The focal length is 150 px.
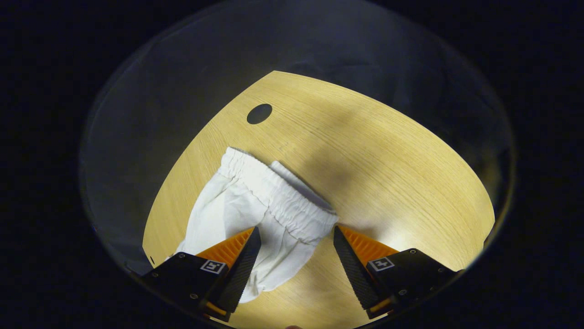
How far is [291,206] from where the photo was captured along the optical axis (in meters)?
0.14

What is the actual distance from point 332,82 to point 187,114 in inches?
16.31

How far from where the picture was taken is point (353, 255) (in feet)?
0.27

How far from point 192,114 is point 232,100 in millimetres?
108

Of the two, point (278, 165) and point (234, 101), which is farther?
point (234, 101)

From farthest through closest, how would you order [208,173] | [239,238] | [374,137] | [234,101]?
[234,101]
[208,173]
[374,137]
[239,238]

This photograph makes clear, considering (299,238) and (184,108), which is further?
(184,108)

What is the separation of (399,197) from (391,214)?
2.4cm

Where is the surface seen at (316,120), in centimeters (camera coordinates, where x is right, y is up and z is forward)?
(3.5, 7.7, 19.8)

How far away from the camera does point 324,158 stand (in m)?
0.17

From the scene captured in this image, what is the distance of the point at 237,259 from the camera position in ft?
0.27

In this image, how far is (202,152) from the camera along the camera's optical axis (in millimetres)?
257

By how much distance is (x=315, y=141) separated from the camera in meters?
0.18

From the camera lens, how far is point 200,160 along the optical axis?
0.814 feet

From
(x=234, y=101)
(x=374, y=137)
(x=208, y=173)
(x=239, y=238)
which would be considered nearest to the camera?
(x=239, y=238)

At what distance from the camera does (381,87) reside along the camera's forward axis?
36.1 cm

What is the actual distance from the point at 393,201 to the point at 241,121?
0.913 feet

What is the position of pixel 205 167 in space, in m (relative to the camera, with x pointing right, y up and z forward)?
(-0.160, 0.000, 0.234)

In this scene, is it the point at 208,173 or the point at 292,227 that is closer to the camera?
the point at 292,227

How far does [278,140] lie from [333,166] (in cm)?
8.7

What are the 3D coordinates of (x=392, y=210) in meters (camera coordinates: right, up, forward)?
(0.106, -0.051, 0.123)

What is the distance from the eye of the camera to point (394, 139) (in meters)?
0.15

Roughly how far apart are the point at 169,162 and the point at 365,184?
0.45 metres
